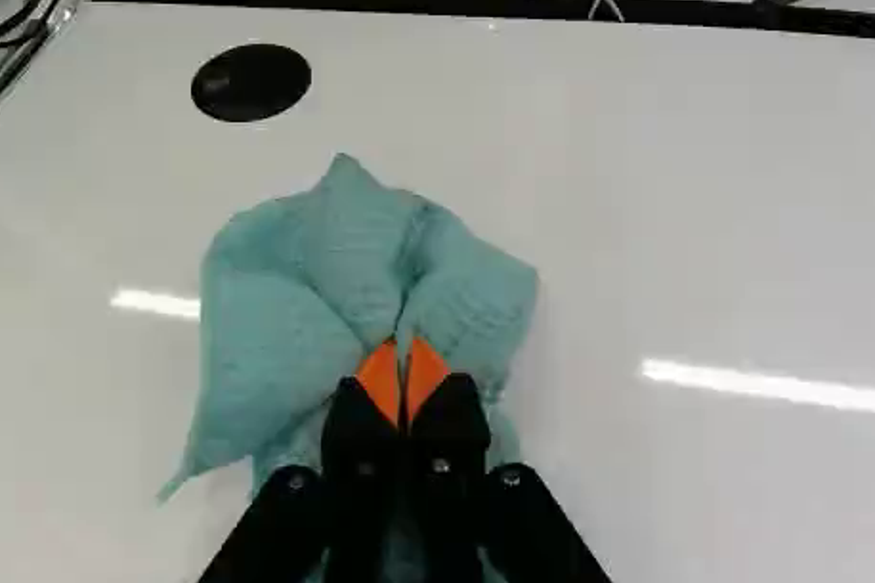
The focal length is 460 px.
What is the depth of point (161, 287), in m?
0.25
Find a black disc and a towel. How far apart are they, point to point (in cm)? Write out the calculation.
Black disc: pixel (253, 81), depth ≈ 33.2 cm
Towel: pixel (346, 266), depth ≈ 22.3 cm
Offset across the image ≈ 16.3 cm
Depth offset = 33.2 - 22.3 = 10.9 cm
Total distance = √(offset across the image² + depth offset²) = √(16.3² + 10.9²) = 19.6 cm
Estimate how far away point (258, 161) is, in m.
0.29
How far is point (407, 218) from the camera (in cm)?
24.0
